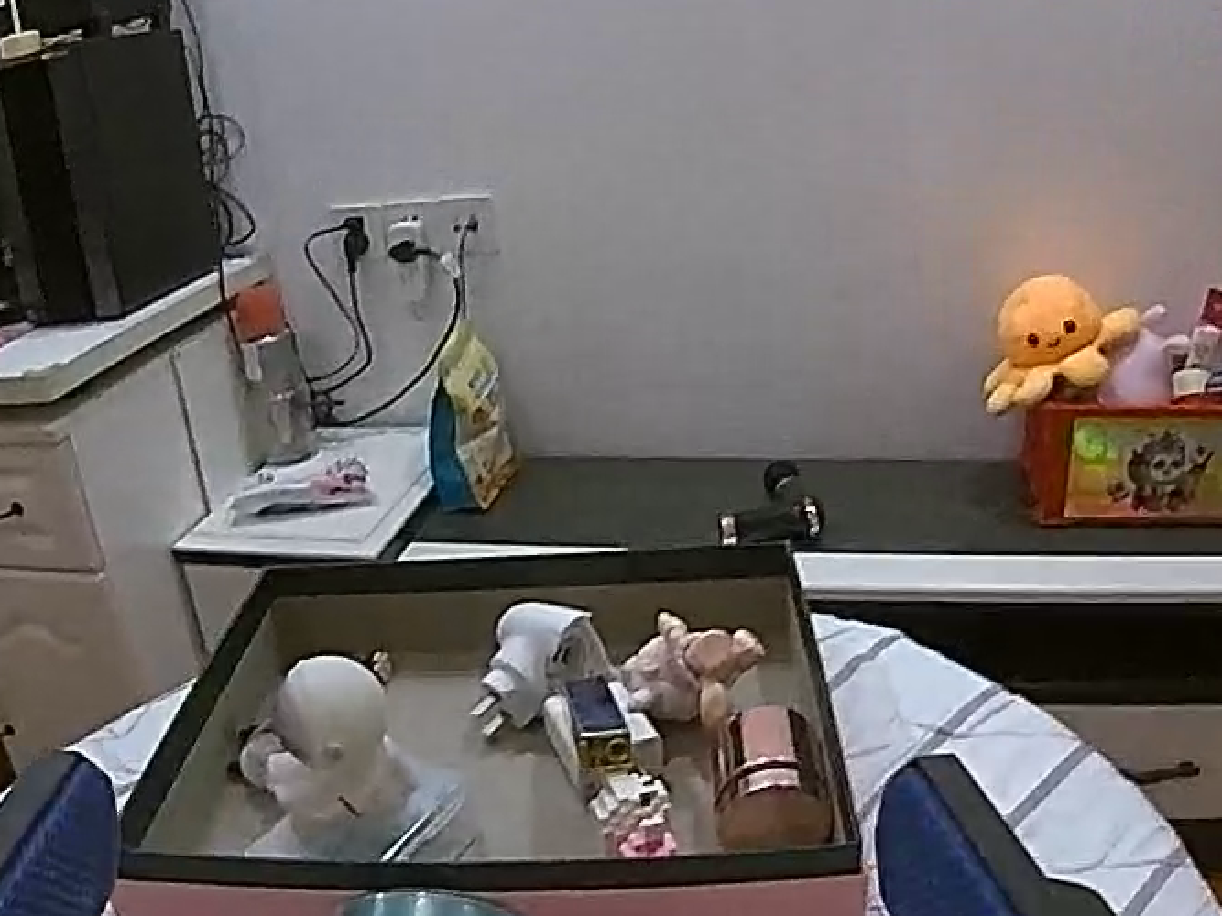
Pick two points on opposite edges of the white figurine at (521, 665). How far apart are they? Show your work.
Physical size ≈ 6.1 cm
Edge pixels: (482, 694), (588, 616)
Size in the image = √((588 − 482)² + (694 − 616)²) = 132 px
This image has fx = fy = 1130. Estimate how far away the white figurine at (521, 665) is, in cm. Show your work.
Depth = focal length × physical size / size in the image = 1130 × 6.1 / 132 = 52.2 cm
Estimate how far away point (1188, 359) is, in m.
1.25
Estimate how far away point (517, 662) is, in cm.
52.5
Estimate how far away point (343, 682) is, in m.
0.41
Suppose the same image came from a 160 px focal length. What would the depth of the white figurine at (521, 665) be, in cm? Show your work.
Depth = focal length × physical size / size in the image = 160 × 6.1 / 132 = 7.4 cm
